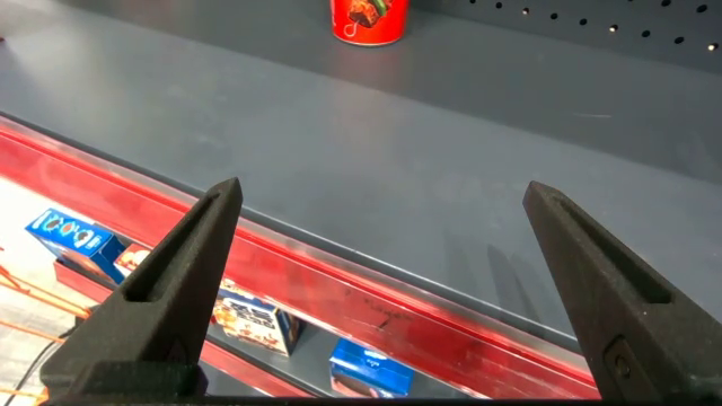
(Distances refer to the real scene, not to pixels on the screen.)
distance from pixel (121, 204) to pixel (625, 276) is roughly 0.242 m
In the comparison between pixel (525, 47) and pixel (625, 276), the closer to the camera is pixel (625, 276).
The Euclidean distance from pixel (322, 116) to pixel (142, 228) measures 0.130 m.
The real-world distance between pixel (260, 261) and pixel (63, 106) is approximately 0.165 m.
